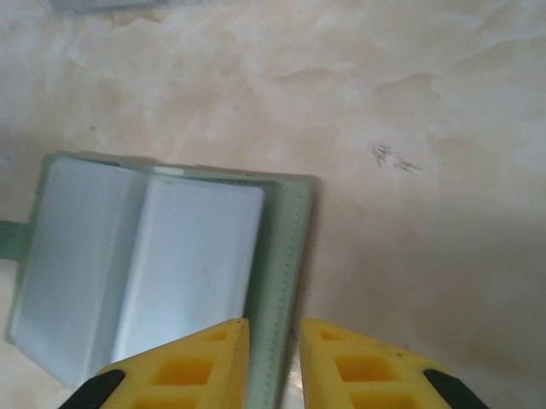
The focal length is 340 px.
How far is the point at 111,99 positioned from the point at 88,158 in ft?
0.110

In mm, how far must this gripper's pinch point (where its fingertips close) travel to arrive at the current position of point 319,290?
28

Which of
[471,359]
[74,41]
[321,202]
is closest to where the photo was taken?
[471,359]

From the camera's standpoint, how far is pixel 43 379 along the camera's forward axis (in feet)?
0.552

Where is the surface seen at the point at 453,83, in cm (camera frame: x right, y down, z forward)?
(5.8, -4.0, 10.7)

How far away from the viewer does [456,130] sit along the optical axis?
0.343 feet

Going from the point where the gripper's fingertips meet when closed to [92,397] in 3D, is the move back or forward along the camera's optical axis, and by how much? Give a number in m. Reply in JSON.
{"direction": "back", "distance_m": 0.037}

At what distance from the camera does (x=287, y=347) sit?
0.386 feet

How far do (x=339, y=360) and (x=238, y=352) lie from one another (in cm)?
2.2

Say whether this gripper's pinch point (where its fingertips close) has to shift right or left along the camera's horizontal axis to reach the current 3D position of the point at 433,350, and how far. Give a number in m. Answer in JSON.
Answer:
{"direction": "right", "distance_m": 0.047}

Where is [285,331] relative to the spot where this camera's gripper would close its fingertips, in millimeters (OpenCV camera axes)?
(4, 8, 24)

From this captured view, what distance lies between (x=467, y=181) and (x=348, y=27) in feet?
0.233

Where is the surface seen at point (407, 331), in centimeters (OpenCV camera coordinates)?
(4.1, 3.8, 10.2)

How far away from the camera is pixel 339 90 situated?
0.403ft

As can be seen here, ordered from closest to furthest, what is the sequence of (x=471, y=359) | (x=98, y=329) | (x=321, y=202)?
(x=471, y=359) → (x=321, y=202) → (x=98, y=329)

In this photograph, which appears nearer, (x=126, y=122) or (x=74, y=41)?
(x=126, y=122)

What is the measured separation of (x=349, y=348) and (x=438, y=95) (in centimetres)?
8.5

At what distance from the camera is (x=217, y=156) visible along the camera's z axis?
0.142m

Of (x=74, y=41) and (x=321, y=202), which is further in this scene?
(x=74, y=41)

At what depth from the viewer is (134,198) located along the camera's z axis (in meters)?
0.148

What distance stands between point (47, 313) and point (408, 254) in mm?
168

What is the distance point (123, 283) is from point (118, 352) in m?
0.029

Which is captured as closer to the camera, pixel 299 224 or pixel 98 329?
pixel 299 224

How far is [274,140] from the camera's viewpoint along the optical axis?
0.431 feet

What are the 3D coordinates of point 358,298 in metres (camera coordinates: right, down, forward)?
(0.028, 0.030, 0.110)

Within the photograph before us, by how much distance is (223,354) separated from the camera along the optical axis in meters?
0.070

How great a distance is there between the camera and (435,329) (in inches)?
3.91
